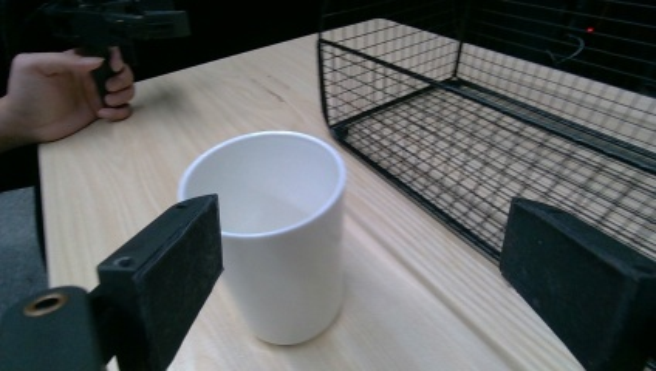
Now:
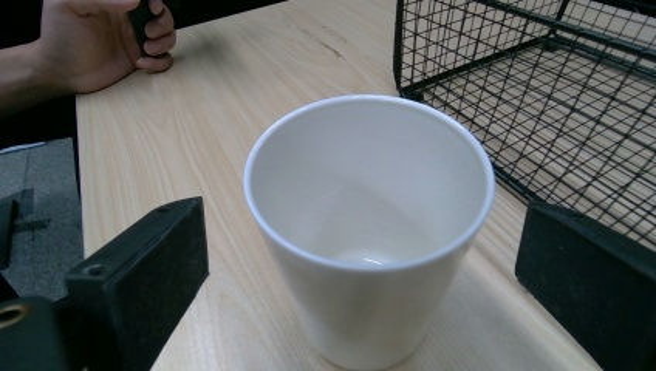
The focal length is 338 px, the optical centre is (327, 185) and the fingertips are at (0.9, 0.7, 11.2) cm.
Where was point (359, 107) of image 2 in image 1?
[276, 140]
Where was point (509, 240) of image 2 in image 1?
[411, 239]
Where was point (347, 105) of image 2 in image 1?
[266, 138]
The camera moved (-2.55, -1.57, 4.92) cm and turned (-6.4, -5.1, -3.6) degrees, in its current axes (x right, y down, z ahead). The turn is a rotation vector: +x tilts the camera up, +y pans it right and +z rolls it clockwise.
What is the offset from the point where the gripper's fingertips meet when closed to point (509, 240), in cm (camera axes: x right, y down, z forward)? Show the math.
Same point in image 1: (411, 239)
Lens distortion: small
Without the rotation = (411, 239) rotated by (6.4, 5.1, 3.6) degrees = (440, 208)
Parallax in x = 440 - 509 = -69 px
Pixels from centre = 440 - 327 = 113 px
Depth = (focal length · move right - pixels from centre · move ahead) / parallax = (338 · (-2.55) - 113 · 4.92) / (-69) = (-861.9 - 555.96) / (-69) = -1417.86 / (-69) = 20.5 cm
Right of the camera = (x - centre x) · depth / focal length = (509 - 327) · 20.5 / 338 = 11.0 cm
Down from the camera = (y - centre y) · depth / focal length = (240 - 185) · 20.5 / 338 = 3.3 cm
From the fingertips = (right, down, depth) - fingertips = (11.0, 3.3, 20.5) - (0.9, 0.7, 11.2) = (10.1, 2.6, 9.3) cm
Between the fingers? no
